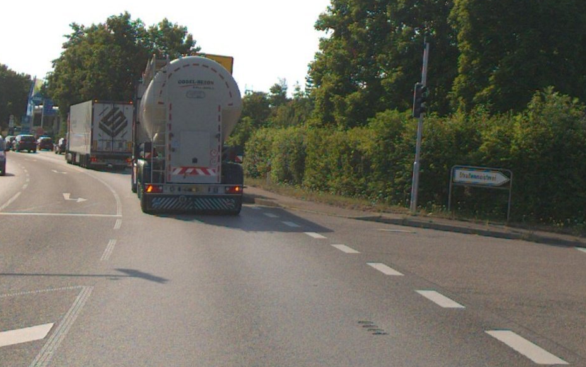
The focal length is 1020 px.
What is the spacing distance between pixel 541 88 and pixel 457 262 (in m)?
15.4

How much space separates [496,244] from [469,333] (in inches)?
496

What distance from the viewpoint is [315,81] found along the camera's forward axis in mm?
42383

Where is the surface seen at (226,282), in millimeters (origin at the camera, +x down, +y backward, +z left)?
(1143, -12352, 812)

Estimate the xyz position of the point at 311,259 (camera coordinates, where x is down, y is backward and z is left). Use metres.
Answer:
(1.08, -15.30, -0.29)

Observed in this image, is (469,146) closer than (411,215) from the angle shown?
No

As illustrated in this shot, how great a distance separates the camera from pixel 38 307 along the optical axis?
1002cm

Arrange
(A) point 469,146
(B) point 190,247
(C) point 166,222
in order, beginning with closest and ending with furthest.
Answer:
(B) point 190,247, (C) point 166,222, (A) point 469,146

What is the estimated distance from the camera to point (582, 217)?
25912 mm

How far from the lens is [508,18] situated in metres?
30.9

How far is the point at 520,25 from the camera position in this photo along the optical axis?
101 feet

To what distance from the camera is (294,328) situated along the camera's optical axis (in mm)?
9074

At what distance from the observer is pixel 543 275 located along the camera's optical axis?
585 inches

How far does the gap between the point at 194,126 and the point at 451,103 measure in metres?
10.9

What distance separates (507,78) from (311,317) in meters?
22.0

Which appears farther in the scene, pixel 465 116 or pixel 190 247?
pixel 465 116

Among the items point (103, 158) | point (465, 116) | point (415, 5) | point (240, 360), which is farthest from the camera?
point (103, 158)

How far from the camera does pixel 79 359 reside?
760 cm

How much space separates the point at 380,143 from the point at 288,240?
41.1ft

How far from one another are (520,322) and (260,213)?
16980 millimetres

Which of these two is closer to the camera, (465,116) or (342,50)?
(465,116)

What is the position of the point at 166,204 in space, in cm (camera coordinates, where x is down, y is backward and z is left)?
(48, -2466, 306)

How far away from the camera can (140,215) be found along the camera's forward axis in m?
24.3
